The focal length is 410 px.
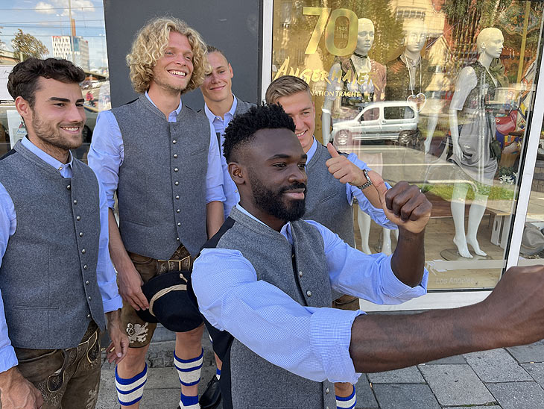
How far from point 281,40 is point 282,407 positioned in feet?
10.1

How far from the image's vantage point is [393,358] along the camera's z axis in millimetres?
762

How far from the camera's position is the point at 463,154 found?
4.14 metres

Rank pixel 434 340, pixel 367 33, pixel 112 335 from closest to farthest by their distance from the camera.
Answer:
pixel 434 340
pixel 112 335
pixel 367 33

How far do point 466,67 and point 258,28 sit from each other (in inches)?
82.1

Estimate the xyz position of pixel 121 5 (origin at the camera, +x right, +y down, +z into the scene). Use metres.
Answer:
(-1.10, -1.44, 3.00)

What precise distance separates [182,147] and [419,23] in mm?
2778

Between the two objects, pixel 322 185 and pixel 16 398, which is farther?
pixel 322 185

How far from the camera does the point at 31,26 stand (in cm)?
318

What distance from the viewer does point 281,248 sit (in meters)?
1.21

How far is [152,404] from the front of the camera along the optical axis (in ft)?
8.87

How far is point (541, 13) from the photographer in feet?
12.3

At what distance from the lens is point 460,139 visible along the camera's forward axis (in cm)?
410

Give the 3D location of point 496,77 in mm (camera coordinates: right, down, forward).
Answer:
(2154, -1218, 3957)

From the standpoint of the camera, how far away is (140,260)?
7.36 ft

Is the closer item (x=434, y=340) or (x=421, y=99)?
(x=434, y=340)

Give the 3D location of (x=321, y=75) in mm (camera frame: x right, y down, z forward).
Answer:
(450, -1169, 3752)

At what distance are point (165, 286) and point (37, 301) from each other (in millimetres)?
653

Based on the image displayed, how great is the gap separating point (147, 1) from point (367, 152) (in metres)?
2.31

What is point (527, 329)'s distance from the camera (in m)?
0.69

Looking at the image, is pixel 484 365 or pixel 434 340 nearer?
pixel 434 340

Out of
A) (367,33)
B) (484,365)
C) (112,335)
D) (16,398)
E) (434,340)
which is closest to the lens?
(434,340)

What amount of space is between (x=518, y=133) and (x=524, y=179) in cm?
44
